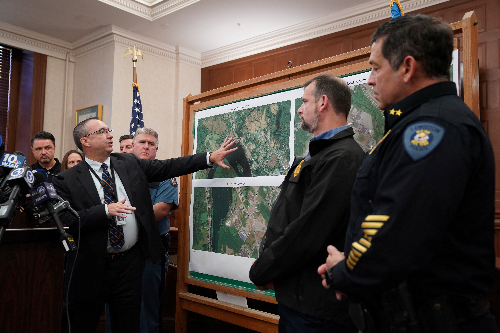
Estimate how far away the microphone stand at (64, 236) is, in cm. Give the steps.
Edges: (58, 201), (67, 253)
Actual size across the line of sight: about 19.7 cm
Size in pixels = sqrt((67 - 58)^2 + (253 - 201)^2) = 53 px
Focal length: about 390 px
Depth = focal length * actual size / size in pixels = 390 * 19.7 / 53 = 145.0 cm
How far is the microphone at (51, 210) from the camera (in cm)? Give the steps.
Edges: (54, 188), (65, 252)
Actual size across the line of sight: about 25.4 cm
Size in pixels = sqrt((65 - 54)^2 + (252 - 188)^2) = 65 px
Depth = focal length * actual size / size in pixels = 390 * 25.4 / 65 = 152.4 cm
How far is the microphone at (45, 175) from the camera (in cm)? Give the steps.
Edges: (37, 168), (41, 182)
Actual size across the line of sight: about 6.4 cm
Size in pixels = sqrt((41 - 37)^2 + (182 - 168)^2) = 15 px
Depth = focal length * actual size / size in pixels = 390 * 6.4 / 15 = 166.4 cm
